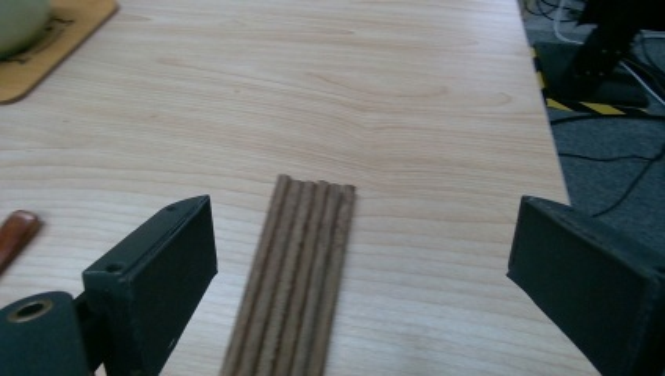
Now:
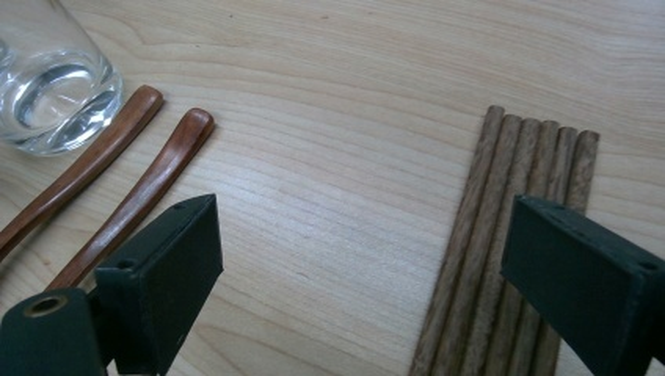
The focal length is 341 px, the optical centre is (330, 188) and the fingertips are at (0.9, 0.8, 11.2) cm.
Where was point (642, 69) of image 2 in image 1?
[387, 134]
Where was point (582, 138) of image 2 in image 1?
[343, 191]
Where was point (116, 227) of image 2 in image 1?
out of view
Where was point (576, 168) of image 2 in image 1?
[338, 214]
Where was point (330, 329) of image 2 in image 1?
out of view
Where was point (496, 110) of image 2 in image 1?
[283, 177]
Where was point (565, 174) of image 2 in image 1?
[331, 220]
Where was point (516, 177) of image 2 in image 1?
[295, 228]
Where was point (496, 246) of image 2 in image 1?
[279, 286]
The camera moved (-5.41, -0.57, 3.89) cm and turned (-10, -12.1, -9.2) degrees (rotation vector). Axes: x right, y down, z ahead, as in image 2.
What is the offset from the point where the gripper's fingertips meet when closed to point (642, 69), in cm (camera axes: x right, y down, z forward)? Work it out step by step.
Same point in image 1: (387, 134)
Lens distortion: small
With the camera's turn undone = (387, 134) rotated by (10, 12.1, 9.2) degrees = (483, 82)
Parallax in x = 483 − 642 = -159 px
Pixels from centre = 483 − 330 = 153 px
Depth = (focal length × move right − pixels from centre × move ahead) ÷ parallax = (341 × (-5.41) − 153 × 3.89) ÷ (-159) = (-1844.81 − 595.17) ÷ (-159) = -2439.98 ÷ (-159) = 15.3 cm
Right of the camera = (x − centre x) × depth ÷ focal length = (642 − 330) × 15.3 ÷ 341 = 14.0 cm
Down from the camera = (y − centre y) × depth ÷ focal length = (69 − 188) × 15.3 ÷ 341 = -5.3 cm
From the fingertips = (right, down, depth) − fingertips = (14.0, -5.3, 15.3) − (0.9, 0.8, 11.2) = (13.1, -6.1, 4.1) cm
Between the fingers? no
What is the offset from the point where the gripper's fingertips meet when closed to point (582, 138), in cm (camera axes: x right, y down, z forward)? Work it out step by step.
Same point in image 1: (343, 191)
Lens distortion: small
With the camera's turn undone = (343, 191) rotated by (10, 12.1, 9.2) degrees = (422, 138)
Parallax in x = 422 − 582 = -160 px
Pixels from centre = 422 − 330 = 92 px
Depth = (focal length × move right − pixels from centre × move ahead) ÷ parallax = (341 × (-5.41) − 92 × 3.89) ÷ (-160) = (-1844.81 − 357.88) ÷ (-160) = -2202.69 ÷ (-160) = 13.8 cm
Right of the camera = (x − centre x) × depth ÷ focal length = (582 − 330) × 13.8 ÷ 341 = 10.2 cm
Down from the camera = (y − centre y) × depth ÷ focal length = (138 − 188) × 13.8 ÷ 341 = -2.0 cm
From the fingertips = (right, down, depth) − fingertips = (10.2, -2.0, 13.8) − (0.9, 0.8, 11.2) = (9.3, -2.8, 2.6) cm
Between the fingers? no
